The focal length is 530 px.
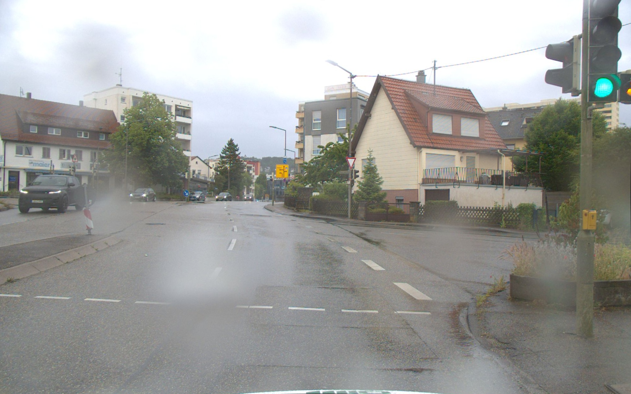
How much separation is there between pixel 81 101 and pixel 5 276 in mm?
79096

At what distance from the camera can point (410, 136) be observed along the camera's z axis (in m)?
32.8

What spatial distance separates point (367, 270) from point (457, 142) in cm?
2534

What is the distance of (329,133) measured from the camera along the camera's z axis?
63685mm

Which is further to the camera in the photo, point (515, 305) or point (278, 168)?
point (278, 168)

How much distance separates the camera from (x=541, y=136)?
132 ft

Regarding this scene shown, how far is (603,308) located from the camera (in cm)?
656

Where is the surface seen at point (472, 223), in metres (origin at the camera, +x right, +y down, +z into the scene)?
(7.66, 1.44, 26.76)

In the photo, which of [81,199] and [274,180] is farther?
[274,180]

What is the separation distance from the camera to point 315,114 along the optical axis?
64910 millimetres

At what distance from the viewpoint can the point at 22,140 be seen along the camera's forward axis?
68.7 m

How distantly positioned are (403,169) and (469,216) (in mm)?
7891

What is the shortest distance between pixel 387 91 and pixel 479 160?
296 inches

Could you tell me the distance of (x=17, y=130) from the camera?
69.3 metres

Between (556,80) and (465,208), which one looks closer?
(556,80)

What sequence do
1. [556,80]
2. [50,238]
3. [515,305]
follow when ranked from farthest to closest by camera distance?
[50,238] → [515,305] → [556,80]

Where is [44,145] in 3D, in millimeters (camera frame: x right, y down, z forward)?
(-36892, -6146, 70793)

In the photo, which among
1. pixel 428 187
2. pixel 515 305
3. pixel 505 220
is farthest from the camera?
pixel 428 187

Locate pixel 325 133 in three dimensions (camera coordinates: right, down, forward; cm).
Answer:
(61, -691, 6402)

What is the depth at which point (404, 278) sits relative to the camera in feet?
32.2

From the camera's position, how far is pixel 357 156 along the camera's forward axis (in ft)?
127

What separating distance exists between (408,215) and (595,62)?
79.2 ft

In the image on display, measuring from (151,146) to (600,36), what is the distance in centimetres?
7039
